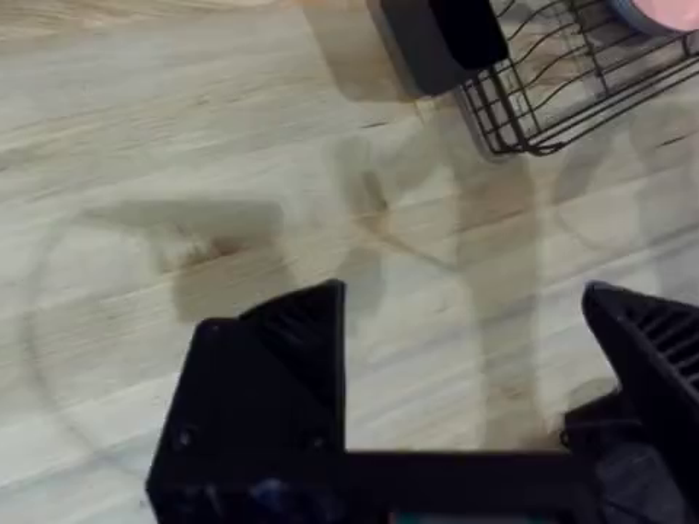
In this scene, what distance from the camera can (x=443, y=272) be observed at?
1.926 feet

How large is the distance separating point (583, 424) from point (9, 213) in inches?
25.00

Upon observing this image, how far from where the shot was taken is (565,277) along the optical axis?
2.095 ft

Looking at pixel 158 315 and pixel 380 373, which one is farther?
pixel 380 373

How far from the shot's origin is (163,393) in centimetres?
49.4

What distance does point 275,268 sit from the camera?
529 millimetres

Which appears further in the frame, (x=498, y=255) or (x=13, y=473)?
(x=498, y=255)

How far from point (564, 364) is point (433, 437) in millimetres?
188

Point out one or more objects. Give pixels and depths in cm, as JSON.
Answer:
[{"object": "rack", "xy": [568, 88], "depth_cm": 64.0}, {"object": "bare light wood table", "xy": [102, 146], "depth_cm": 48.1}]

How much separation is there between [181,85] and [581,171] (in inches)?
18.41

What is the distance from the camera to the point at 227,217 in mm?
515

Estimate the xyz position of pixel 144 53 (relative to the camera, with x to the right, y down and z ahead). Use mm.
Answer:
(-190, -194, 494)

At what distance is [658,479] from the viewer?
0.575m

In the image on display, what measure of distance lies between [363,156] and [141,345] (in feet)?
0.946

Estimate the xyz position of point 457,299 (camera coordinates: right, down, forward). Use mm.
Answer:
(121, 42, 593)

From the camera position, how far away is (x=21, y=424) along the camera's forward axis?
45.6 cm

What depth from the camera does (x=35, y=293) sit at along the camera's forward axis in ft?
1.514

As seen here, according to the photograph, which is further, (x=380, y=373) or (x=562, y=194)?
(x=562, y=194)
